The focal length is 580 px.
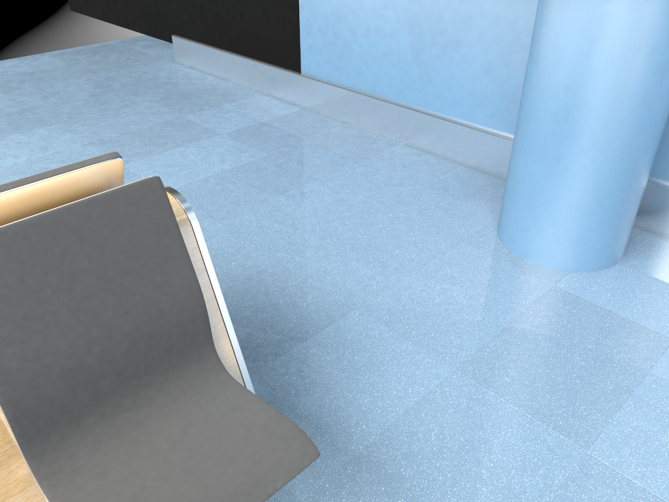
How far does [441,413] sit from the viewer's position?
191 cm

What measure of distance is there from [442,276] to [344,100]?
1.98 metres

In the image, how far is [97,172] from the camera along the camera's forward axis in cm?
145

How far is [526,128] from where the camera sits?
247cm

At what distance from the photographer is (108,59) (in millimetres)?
5620

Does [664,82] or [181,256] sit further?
[664,82]

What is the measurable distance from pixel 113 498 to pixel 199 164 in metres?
2.60

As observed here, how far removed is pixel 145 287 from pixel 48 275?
21 centimetres

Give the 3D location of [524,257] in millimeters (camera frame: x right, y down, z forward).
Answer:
(880, 32, 2677)

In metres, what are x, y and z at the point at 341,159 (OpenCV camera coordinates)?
(0.04, -0.57, 3.63)

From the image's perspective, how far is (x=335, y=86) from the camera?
13.5 ft

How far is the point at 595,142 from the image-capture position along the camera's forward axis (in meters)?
2.27

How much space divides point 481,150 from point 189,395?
2.52 meters

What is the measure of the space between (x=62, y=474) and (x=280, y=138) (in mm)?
2938

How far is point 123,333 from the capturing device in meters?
1.33

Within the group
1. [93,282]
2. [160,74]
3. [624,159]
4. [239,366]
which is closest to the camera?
[93,282]

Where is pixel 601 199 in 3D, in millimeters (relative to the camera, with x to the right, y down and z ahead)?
(1103, -215, 2395)

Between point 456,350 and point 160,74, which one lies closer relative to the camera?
point 456,350

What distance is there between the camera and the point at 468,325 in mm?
2286

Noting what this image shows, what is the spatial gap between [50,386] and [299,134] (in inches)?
117

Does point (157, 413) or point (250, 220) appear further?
point (250, 220)

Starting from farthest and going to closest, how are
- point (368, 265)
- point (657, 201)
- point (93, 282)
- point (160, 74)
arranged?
1. point (160, 74)
2. point (657, 201)
3. point (368, 265)
4. point (93, 282)

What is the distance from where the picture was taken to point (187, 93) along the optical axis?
15.6ft
